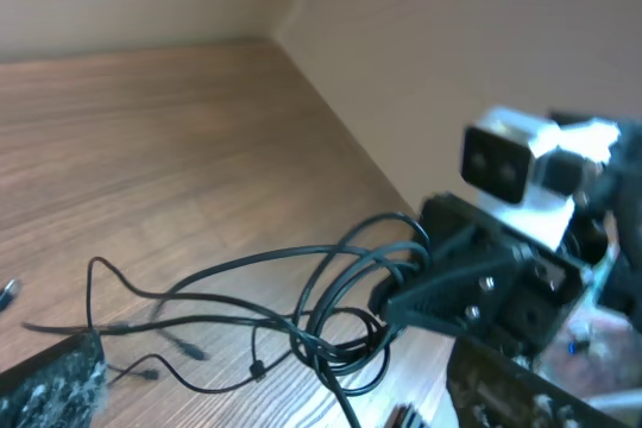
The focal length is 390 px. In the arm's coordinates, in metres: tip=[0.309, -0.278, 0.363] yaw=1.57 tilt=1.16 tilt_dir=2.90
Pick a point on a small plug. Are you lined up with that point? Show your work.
Small plug: pixel (7, 295)
Spot straight below the gripper: below the image
Offset right in the image ≈ -0.113 m
Offset up in the image ≈ 0.134 m
Image right, in the arm's axes = (cos(yaw), sin(yaw)) = (cos(1.57), sin(1.57)) = (0.001, 1.000)
Image up, in the arm's axes = (-sin(yaw), cos(yaw)) = (-1.000, 0.001)
Move = offset right × image right + offset up × image up = -0.113 × (0.001, 1.000) + 0.134 × (-1.000, 0.001) = (-0.134, -0.113) m
New position = tip + move = (0.309, -0.278) + (-0.134, -0.113) = (0.175, -0.391) m
Distance to move = √((-0.134)² + (-0.113)²) = 0.175 m
Lined up (within 0.02 m)? 0.175 ≥ 0.02, so no
